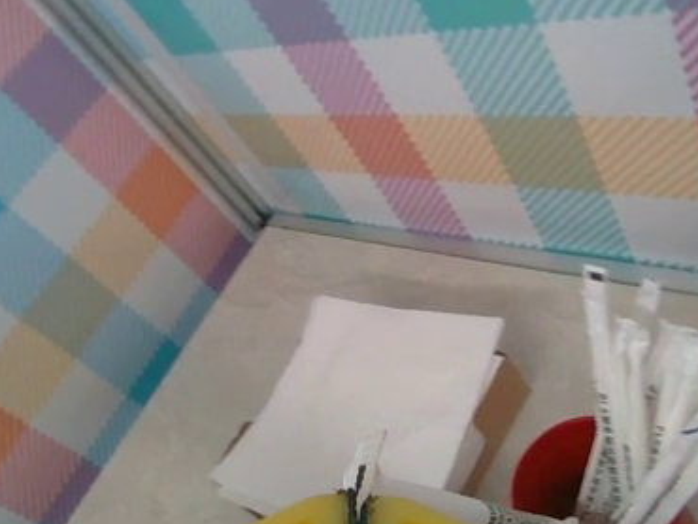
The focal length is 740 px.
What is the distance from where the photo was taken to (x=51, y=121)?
801 millimetres

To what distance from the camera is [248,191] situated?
0.976m

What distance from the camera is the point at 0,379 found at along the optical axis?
0.797 m

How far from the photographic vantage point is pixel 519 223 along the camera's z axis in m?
0.713

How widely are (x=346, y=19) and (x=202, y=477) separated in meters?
0.465

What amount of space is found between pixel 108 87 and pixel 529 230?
0.497m

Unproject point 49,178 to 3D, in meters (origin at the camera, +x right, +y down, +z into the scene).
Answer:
(-0.328, -0.092, 0.808)

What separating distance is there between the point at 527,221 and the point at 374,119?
17.4 cm

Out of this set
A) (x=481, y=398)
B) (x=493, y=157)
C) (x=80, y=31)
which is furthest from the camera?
(x=80, y=31)

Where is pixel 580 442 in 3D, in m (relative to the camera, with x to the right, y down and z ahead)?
(0.147, 0.115, 0.472)

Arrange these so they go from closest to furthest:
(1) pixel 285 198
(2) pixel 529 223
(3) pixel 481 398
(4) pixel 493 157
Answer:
(3) pixel 481 398
(4) pixel 493 157
(2) pixel 529 223
(1) pixel 285 198

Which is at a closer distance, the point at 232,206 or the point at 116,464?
the point at 116,464

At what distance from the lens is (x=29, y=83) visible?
777 mm

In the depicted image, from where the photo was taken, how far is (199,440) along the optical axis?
0.786 metres

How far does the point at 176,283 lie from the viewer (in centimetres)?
95.2

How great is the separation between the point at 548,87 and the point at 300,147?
0.337 meters

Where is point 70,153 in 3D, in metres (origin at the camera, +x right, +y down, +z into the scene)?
(-0.310, -0.121, 0.823)

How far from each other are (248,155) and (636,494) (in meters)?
0.624

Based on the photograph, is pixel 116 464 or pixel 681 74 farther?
pixel 116 464

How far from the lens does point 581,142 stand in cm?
57.4

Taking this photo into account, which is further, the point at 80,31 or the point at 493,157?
the point at 80,31

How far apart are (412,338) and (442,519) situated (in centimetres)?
56.2

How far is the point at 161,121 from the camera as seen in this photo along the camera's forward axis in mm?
882
